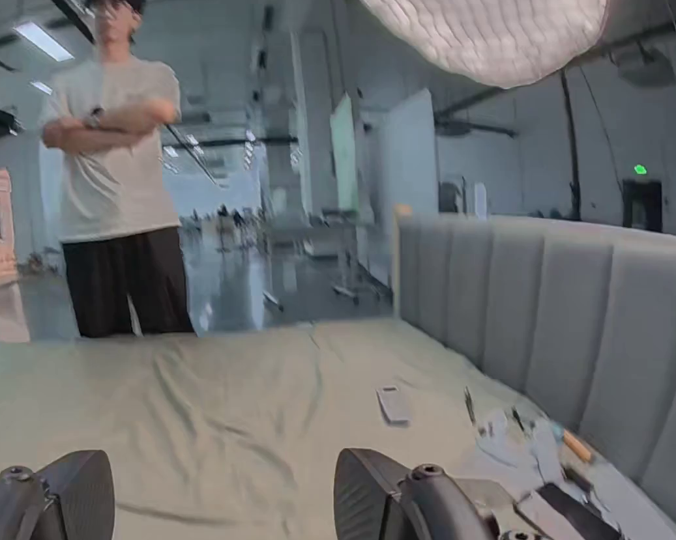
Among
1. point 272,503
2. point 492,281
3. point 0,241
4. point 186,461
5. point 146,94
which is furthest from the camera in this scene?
point 0,241

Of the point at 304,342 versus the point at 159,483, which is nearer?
the point at 159,483

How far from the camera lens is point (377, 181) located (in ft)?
13.638

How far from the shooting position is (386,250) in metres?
4.027

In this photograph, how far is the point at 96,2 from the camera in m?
0.794

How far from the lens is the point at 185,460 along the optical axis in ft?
1.630

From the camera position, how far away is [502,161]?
7701 mm

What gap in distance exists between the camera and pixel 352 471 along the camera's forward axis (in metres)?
0.085

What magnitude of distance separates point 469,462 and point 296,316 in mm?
2641

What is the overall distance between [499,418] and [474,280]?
15.00 inches

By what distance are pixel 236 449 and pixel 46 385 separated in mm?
543

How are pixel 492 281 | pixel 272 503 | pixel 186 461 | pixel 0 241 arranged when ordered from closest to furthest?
pixel 272 503, pixel 186 461, pixel 492 281, pixel 0 241

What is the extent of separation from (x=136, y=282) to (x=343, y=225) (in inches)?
110.75

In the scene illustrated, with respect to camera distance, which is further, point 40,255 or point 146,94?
point 40,255

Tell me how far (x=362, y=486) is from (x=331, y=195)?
6.198 meters

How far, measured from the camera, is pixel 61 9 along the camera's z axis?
9.275 feet

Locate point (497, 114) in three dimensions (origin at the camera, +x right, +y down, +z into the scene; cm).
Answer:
(379.0, -342.2, 766.6)

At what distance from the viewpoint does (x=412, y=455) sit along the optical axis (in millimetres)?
558

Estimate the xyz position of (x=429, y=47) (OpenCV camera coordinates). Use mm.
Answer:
(363, -755, 1142)

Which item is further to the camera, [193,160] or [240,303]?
[193,160]

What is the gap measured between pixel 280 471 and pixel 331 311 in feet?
9.097

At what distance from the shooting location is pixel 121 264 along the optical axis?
0.956 m

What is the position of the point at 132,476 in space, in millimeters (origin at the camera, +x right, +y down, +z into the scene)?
(-291, 314, 433)
